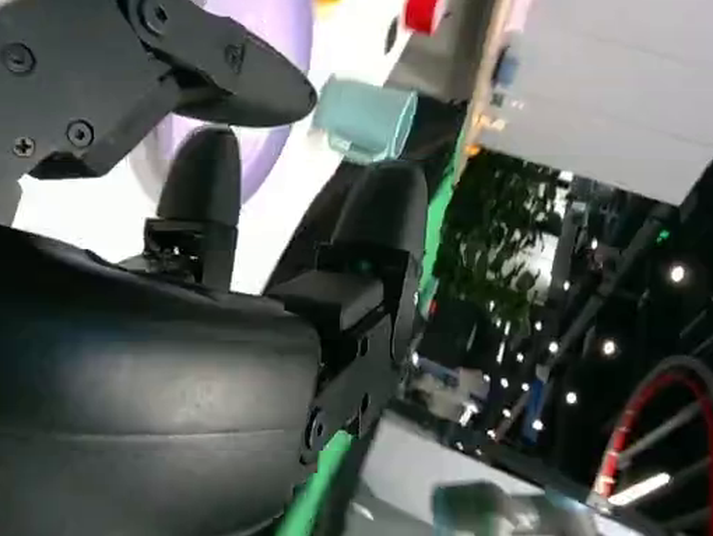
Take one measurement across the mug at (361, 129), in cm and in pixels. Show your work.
Physical size ≈ 8.6 cm
Edges: (356, 161), (370, 85)
Size in pixels = √((370 - 356)² + (161 - 85)²) = 77 px
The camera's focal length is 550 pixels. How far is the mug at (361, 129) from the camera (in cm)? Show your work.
Depth = focal length × physical size / size in pixels = 550 × 8.6 / 77 = 61.4 cm
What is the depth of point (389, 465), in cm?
157.9
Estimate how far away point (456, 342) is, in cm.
319.7
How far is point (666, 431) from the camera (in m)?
4.320
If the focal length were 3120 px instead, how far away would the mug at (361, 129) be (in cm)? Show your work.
Depth = focal length × physical size / size in pixels = 3120 × 8.6 / 77 = 348.5 cm
